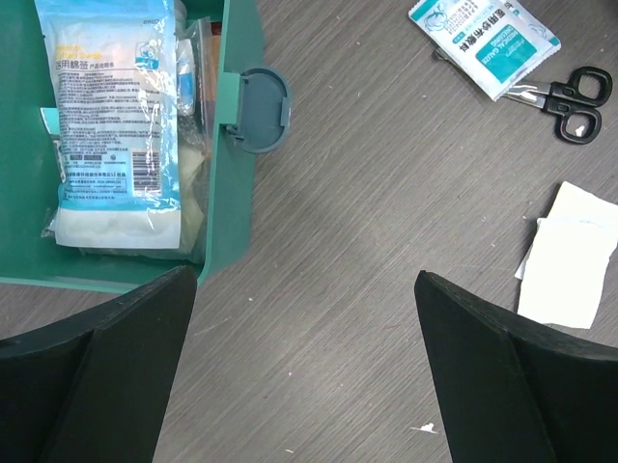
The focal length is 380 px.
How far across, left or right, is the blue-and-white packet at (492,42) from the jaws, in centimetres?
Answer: For the blue-and-white packet at (492,42): 14.8 cm right.
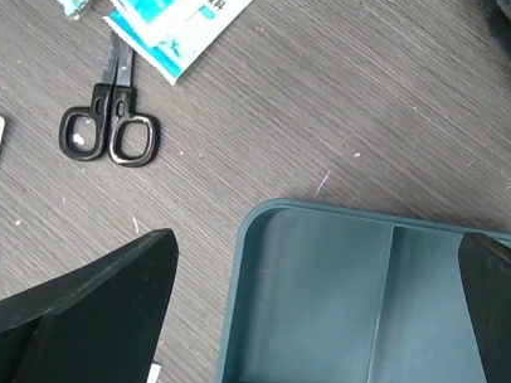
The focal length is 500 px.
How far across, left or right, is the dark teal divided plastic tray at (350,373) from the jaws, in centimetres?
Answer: For the dark teal divided plastic tray: 1.7 cm right.
